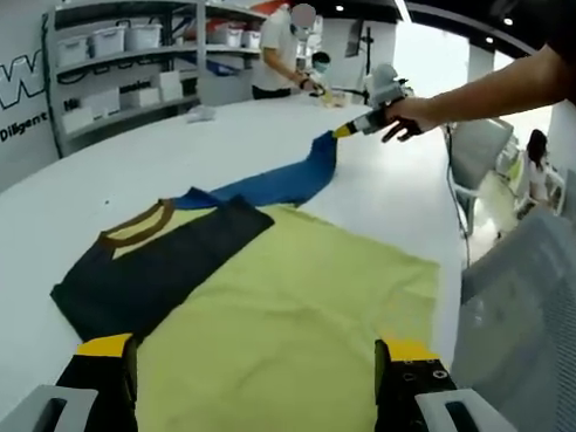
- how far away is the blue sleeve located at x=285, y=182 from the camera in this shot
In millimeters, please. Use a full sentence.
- In camera coordinates, the blue sleeve located at x=285, y=182 has a depth of 479 mm.
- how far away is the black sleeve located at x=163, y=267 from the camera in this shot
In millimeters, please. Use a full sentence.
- In camera coordinates, the black sleeve located at x=163, y=267 has a depth of 265 mm.
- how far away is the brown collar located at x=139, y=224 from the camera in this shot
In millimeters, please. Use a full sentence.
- In camera coordinates, the brown collar located at x=139, y=224 has a depth of 331 mm.
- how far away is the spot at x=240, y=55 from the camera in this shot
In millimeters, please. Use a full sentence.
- In camera coordinates, the spot at x=240, y=55 has a depth of 3191 mm.
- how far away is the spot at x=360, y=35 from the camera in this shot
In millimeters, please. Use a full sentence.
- In camera coordinates, the spot at x=360, y=35 has a depth of 1505 mm.
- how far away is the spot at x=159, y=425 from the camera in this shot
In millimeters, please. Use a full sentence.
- In camera coordinates, the spot at x=159, y=425 has a depth of 124 mm.
